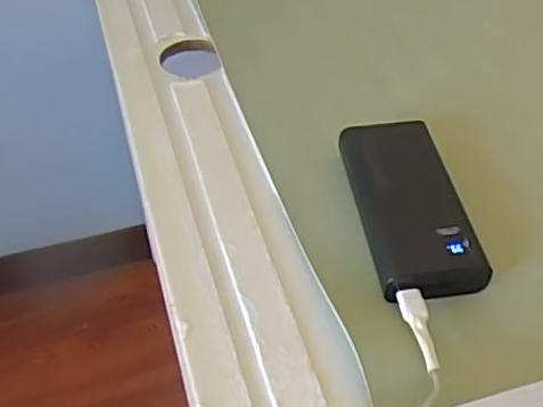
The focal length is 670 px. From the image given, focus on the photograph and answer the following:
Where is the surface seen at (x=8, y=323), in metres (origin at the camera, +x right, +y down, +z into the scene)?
(-0.499, 0.228, 1.287)

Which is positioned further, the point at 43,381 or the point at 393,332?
the point at 43,381

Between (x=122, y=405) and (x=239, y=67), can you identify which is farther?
(x=122, y=405)

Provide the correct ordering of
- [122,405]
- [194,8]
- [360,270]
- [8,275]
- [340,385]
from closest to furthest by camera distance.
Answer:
[340,385]
[360,270]
[194,8]
[122,405]
[8,275]

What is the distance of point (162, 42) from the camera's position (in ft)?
2.05

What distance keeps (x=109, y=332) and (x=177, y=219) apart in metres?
0.90

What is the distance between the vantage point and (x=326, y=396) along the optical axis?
376mm

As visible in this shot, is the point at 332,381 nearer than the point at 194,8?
Yes

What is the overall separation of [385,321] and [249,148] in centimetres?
18.2

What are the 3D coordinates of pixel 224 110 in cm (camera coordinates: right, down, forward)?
(-3.8, -7.6, 55.1)

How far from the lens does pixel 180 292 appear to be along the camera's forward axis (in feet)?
1.39

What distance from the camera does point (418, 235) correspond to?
0.42 metres

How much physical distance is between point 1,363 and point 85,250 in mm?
268

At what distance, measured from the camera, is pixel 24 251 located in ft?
4.35

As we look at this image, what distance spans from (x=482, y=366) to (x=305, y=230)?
0.476 ft

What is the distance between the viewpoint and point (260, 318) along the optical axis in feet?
1.35

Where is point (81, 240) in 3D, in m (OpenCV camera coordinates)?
(-0.379, 0.074, 1.352)

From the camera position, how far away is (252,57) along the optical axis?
574 millimetres

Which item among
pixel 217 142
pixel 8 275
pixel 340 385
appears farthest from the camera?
pixel 8 275

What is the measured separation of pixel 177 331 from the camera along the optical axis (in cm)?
40.9

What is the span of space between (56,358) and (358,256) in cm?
94.5

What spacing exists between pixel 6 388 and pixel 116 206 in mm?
378

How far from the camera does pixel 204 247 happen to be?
0.45 m
